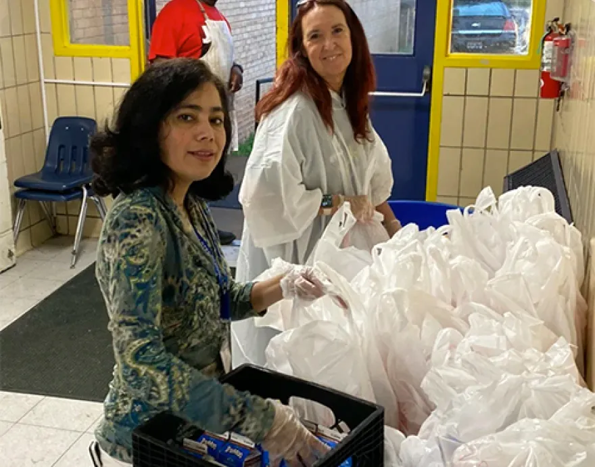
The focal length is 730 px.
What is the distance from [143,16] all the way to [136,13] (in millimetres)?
52

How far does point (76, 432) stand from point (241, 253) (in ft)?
3.20

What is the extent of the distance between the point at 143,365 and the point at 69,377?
221 cm

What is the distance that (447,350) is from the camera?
1.14 m

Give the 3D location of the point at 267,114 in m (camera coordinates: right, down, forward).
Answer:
(-0.10, -0.38, 2.33)

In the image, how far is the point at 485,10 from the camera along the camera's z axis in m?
3.99

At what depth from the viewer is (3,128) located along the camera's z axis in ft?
14.5

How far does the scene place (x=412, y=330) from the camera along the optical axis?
123 cm

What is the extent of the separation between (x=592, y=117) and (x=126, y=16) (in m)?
3.65

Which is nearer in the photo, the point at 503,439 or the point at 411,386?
the point at 503,439

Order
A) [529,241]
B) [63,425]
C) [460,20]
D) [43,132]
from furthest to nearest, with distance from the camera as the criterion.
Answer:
[43,132] → [460,20] → [63,425] → [529,241]

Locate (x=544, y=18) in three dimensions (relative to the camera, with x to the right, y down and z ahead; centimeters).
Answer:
(130, -113, 385)

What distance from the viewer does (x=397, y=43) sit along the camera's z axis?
4152mm

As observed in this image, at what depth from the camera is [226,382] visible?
3.95ft

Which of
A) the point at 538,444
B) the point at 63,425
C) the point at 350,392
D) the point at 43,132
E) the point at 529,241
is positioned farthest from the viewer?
the point at 43,132

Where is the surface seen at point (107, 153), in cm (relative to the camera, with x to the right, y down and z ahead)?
(-34, -14, 130)

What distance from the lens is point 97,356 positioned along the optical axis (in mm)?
3357

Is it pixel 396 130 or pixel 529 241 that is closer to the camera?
pixel 529 241

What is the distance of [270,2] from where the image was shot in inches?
294

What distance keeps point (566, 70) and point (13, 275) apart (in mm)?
3282

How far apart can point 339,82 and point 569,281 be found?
1247 millimetres

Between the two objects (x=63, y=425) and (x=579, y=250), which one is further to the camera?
(x=63, y=425)

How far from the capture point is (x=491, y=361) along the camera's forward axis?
1027 mm
